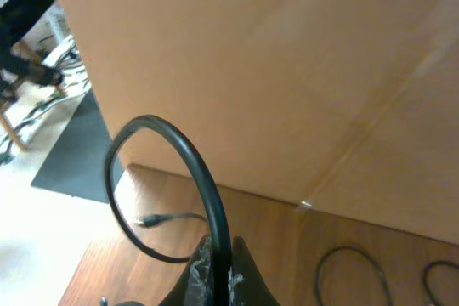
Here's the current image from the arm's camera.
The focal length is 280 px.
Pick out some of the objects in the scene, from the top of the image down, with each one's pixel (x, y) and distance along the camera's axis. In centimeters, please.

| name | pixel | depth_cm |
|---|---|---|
| black cable | [71, 52] | 196.1 |
| black cable | [70, 64] | 189.1 |
| cardboard panel | [264, 90] | 36.4 |
| dark gray mat | [74, 166] | 145.6 |
| black cable | [150, 220] | 53.5 |

